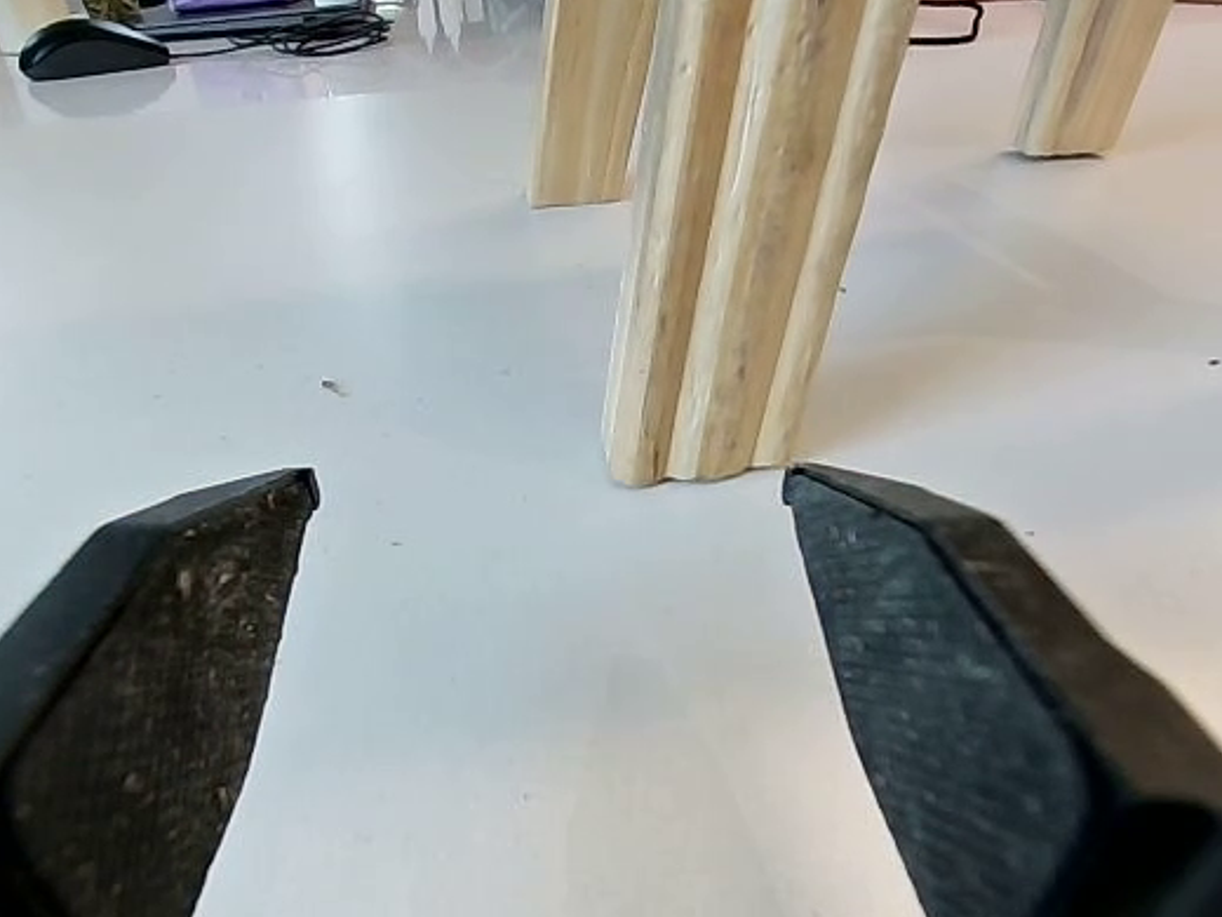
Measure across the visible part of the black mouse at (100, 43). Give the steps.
Real size ~ 10.5 cm
Edge pixels: (20, 54), (150, 37)
Apparent size = sqrt((150 - 20)**2 + (54 - 37)**2) = 131 px
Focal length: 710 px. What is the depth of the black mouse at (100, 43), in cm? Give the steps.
Distance = focal length * real size / apparent size = 710 * 10.5 / 131 = 56.9 cm
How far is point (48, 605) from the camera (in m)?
0.061
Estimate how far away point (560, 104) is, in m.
0.258
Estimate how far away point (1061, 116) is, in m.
0.288
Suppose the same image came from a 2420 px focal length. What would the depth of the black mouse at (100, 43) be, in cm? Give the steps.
Distance = focal length * real size / apparent size = 2420 * 10.5 / 131 = 194.0 cm
